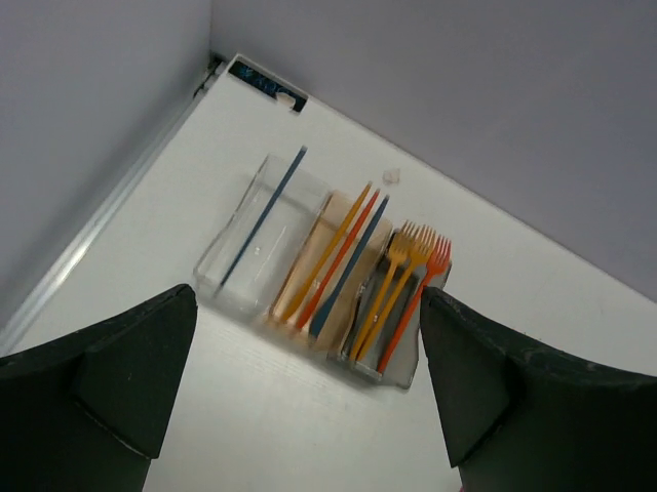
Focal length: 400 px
For the blue handle at [322, 313], what's the left/right correction for the gripper in metres? Return JSON. Positive means right. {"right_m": 0.007}
In the left-right direction, how far is the thin blue stick at [231, 269] from the fingers in metres? Return JSON. Positive means right. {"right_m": -0.096}
Going 0.3 m along the direction the fingers point: short of the blue handle at [322, 313] still? Return JSON. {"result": false}
find the forward offset of the thin blue stick at [231, 269] from the fingertips along the approach axis
Use metres. Return JSON. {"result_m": 0.186}
